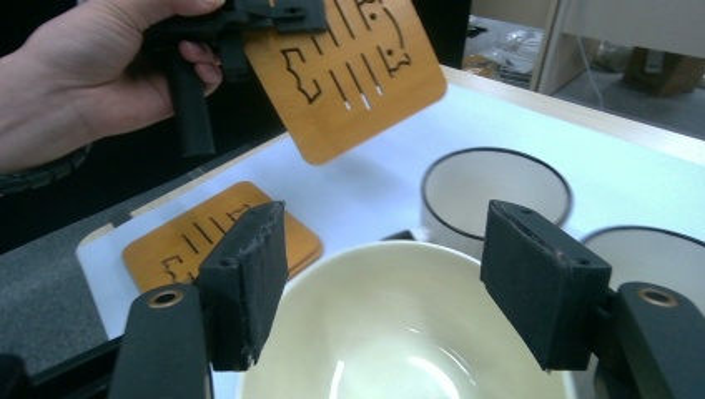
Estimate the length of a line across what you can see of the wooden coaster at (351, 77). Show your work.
True size ≈ 14.2 cm
Opposite edges: (273, 104), (419, 24)
Size in the image = √((419 - 273)² + (104 - 24)²) = 166 px
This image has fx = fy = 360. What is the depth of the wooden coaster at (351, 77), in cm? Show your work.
Distance from the camera = focal length × true size / size in the image = 360 × 14.2 / 166 = 30.8 cm
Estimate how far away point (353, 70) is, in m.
0.299
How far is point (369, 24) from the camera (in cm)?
29.7
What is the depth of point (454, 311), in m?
0.184
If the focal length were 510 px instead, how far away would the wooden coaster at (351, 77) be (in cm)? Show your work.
Distance from the camera = focal length × true size / size in the image = 510 × 14.2 / 166 = 43.6 cm
